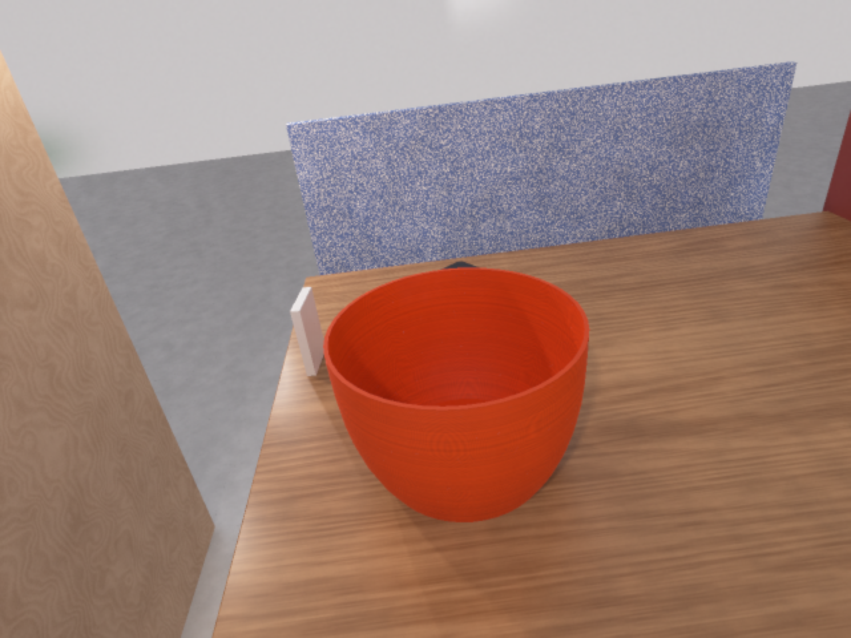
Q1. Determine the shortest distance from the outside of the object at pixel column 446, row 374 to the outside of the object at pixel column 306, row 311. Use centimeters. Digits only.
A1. 13.0

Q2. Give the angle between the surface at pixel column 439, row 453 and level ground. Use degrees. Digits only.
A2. 87

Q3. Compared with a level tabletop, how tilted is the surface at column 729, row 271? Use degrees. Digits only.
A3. 0

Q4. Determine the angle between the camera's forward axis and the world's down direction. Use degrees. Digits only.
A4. 60

